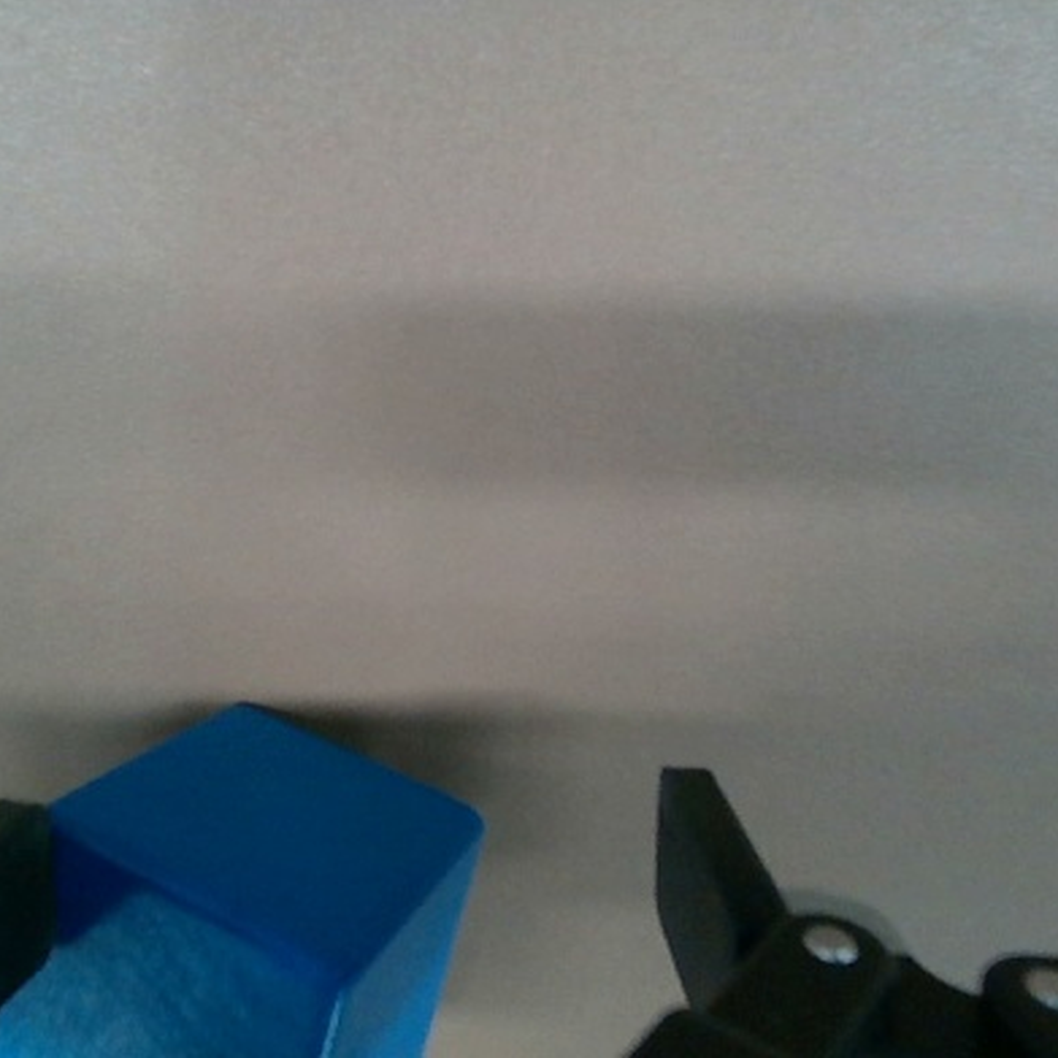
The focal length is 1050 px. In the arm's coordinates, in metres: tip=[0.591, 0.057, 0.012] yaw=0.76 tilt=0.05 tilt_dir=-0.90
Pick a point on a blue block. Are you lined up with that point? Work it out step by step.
Blue block: pixel (258, 883)
Spot straight below the gripper: (362, 793)
Gap right in the image ~ -0.013 m
Gap up in the image ~ 0.001 m
Image right, in the arm's axes = (cos(yaw), sin(yaw)) = (cos(0.76), sin(0.76)) = (0.725, 0.689)
Image up, in the arm's axes = (-sin(yaw), cos(yaw)) = (-0.689, 0.725)
Move = gap right * image right + gap up * image up = -0.013 * (0.725, 0.689) + 0.001 * (-0.689, 0.725) = (-0.010, -0.008) m
Goal = tip + move = (0.591, 0.057) + (-0.010, -0.008) = (0.581, 0.049) m
Distance to move = sqrt((-0.010)**2 + (-0.008)**2) = 0.013 m
Lined up (within 0.02 m)? 0.013 < 0.02, so yes
